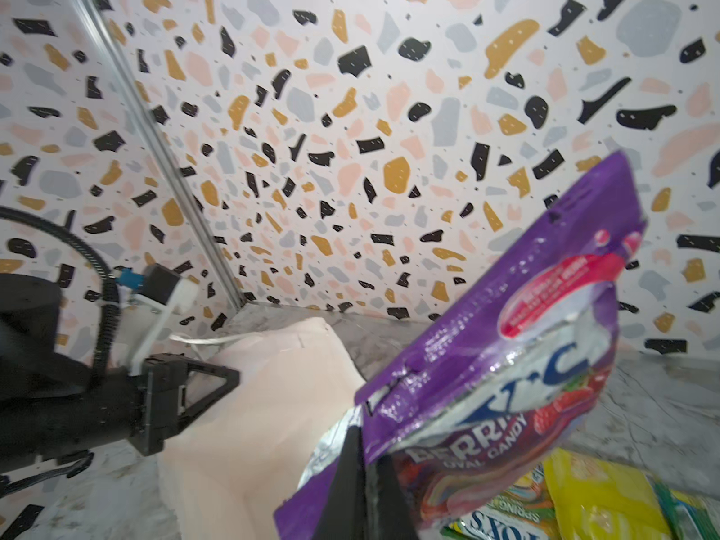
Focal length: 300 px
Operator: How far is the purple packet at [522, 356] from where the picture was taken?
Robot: That's 2.9in.
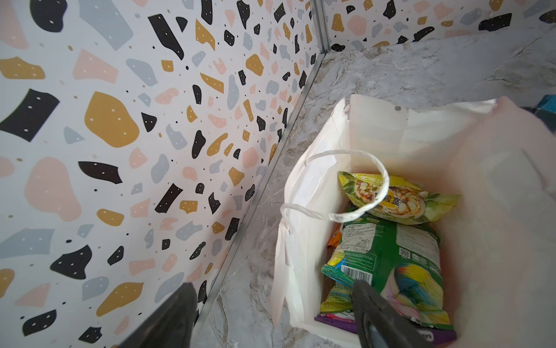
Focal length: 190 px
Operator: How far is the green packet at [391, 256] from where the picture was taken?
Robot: That's 9.4in.
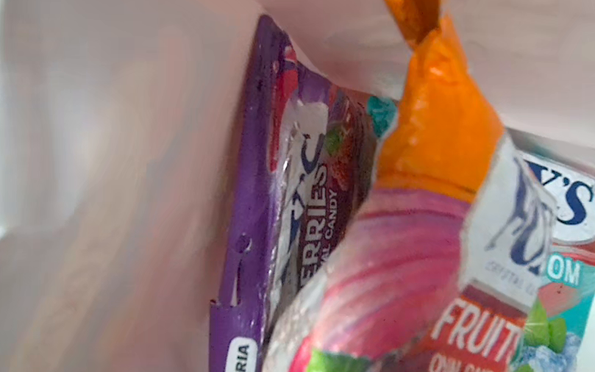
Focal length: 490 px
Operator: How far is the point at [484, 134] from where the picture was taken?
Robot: That's 3.5in.
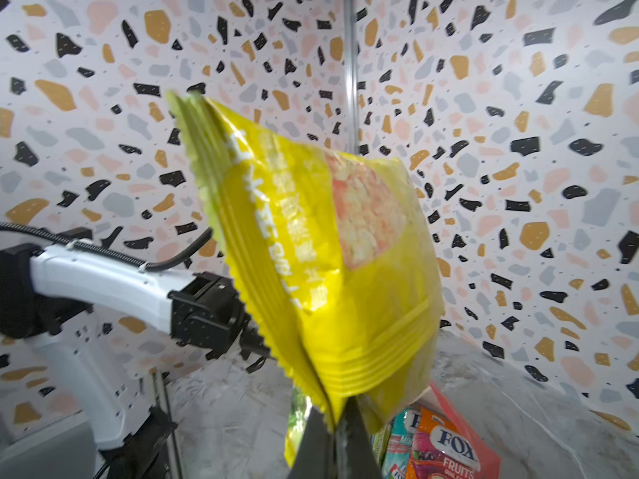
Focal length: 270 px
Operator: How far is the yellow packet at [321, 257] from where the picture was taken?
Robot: That's 2.7in.
